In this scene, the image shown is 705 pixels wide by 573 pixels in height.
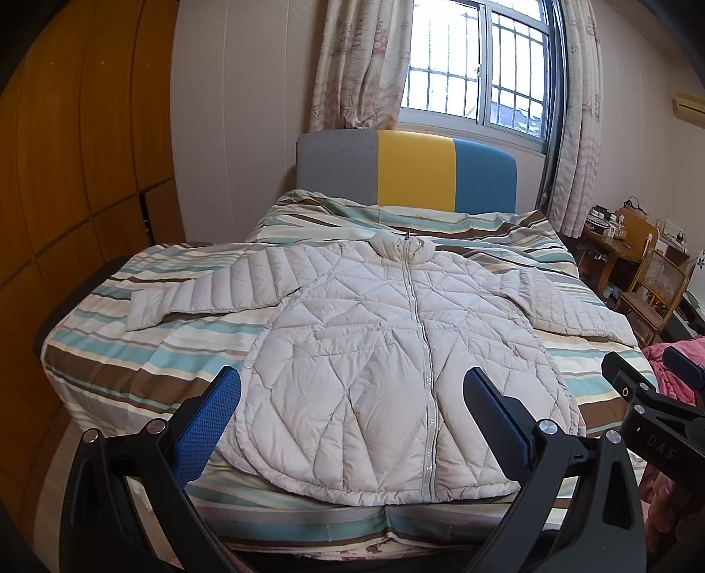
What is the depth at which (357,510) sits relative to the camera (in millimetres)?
228

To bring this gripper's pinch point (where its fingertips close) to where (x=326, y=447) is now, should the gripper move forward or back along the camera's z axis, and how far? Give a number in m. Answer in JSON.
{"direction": "forward", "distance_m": 0.126}

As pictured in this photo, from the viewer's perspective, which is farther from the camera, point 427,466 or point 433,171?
point 433,171

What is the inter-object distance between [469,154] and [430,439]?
1.312 m

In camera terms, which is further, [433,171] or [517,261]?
[433,171]

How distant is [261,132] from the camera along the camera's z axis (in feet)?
4.299

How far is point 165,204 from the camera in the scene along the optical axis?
137.4 cm

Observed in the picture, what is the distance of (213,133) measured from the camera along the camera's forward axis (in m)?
1.295

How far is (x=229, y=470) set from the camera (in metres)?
0.247

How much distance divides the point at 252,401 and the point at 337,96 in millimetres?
1325

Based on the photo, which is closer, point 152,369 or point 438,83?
point 152,369

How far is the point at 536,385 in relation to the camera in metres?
0.316

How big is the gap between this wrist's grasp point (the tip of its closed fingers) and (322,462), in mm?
186

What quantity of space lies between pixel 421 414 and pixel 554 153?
5.929 feet

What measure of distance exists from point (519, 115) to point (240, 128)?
6.059ft

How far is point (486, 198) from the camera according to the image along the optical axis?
1.196 meters

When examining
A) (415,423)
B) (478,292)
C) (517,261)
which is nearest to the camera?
(415,423)

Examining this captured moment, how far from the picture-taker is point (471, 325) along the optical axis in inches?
16.19

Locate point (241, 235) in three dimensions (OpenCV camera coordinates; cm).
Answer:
(-74.8, -39.9, 168.1)

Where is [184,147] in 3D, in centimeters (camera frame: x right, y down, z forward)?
(-109.4, -95.7, 132.7)

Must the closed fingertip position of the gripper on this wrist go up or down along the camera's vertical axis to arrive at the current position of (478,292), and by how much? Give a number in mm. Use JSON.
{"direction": "up", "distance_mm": 41}

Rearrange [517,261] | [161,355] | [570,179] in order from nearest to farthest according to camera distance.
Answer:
[161,355] < [517,261] < [570,179]

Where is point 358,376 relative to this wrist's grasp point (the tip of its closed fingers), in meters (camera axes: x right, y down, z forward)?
(0.006, 0.064, 0.190)

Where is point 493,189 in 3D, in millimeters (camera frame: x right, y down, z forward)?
(712, -536, 1184)

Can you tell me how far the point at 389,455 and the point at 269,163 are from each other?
1591 millimetres

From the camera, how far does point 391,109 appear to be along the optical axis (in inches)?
45.25

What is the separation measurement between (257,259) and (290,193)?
757 mm
